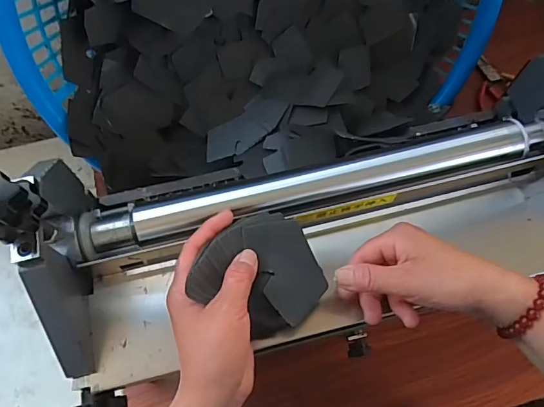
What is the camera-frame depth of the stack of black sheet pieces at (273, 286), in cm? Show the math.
Opposite edges: (209, 241), (314, 310)
True size across the view ≈ 10.1 cm
Size in the image = √((314 - 209)² + (310 - 241)²) = 126 px
Focal length ≈ 440 px
Depth = focal length · true size / size in the image = 440 · 10.1 / 126 = 35.3 cm
